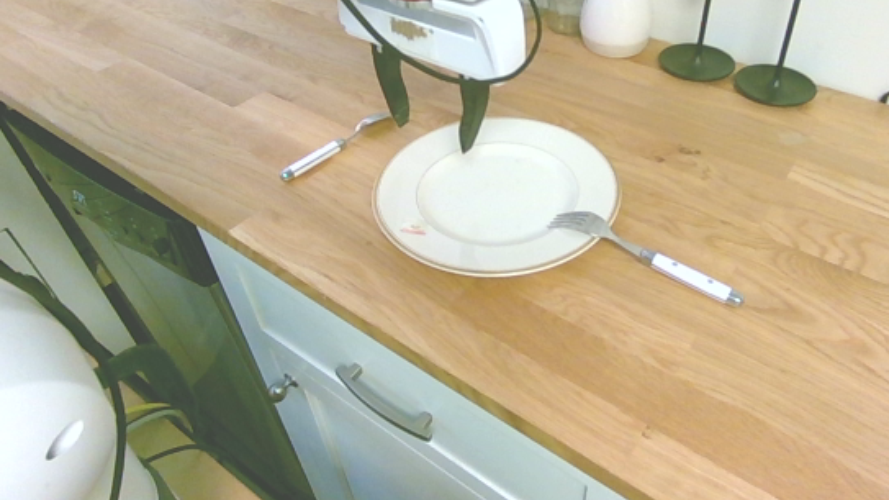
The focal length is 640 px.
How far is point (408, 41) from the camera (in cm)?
59.3
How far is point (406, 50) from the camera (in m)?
0.601
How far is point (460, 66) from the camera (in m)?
0.570
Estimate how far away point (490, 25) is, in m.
0.520
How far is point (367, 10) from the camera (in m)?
0.604
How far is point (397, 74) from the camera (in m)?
0.647
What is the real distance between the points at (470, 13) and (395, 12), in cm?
9.9
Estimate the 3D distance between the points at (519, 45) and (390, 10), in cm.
12.8
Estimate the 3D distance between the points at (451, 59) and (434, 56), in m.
0.019
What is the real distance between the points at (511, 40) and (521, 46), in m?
0.018
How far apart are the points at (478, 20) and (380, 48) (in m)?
0.153
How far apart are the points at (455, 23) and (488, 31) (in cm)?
4.2
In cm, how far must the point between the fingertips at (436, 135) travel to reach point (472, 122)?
6.7
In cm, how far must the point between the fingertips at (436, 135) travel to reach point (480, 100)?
8.3
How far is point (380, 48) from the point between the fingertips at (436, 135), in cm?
10.4
